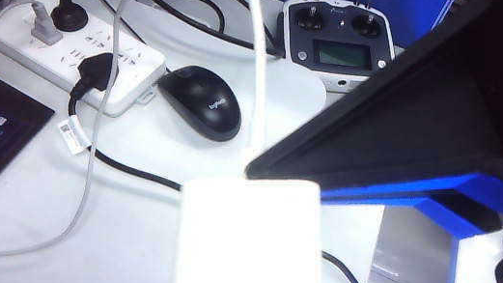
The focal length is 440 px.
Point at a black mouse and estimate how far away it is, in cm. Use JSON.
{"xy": [199, 95], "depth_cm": 46.8}
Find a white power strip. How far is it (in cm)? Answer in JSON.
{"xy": [55, 63], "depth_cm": 47.0}
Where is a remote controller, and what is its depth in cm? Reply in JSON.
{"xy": [340, 39], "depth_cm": 64.0}
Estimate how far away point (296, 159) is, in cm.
12.8
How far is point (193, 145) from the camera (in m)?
0.475
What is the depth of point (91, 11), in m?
0.555
